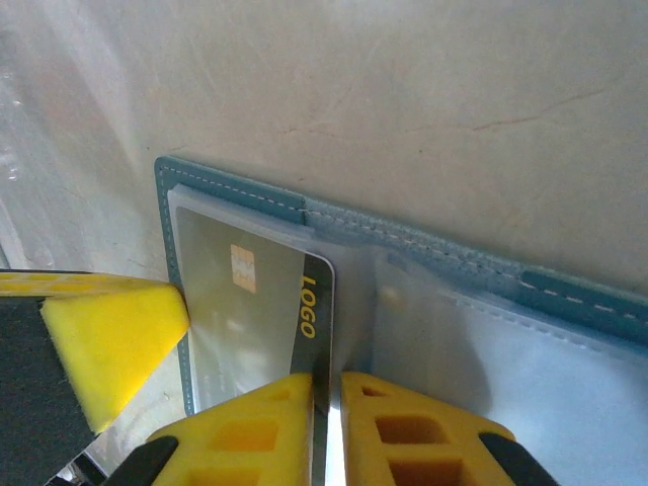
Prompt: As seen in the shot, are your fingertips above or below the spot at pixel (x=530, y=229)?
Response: In the shot, the fingertips are below the spot at pixel (x=530, y=229).

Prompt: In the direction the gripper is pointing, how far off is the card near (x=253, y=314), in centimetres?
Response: Projected onto the approach axis, the distance from the fingertips to the card near (x=253, y=314) comes to 2.2 cm.

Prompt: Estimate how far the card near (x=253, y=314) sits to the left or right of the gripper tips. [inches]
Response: Taken left-right from the claw, the card near (x=253, y=314) is located 0.8 in left.

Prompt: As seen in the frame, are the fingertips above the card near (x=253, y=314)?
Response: No.

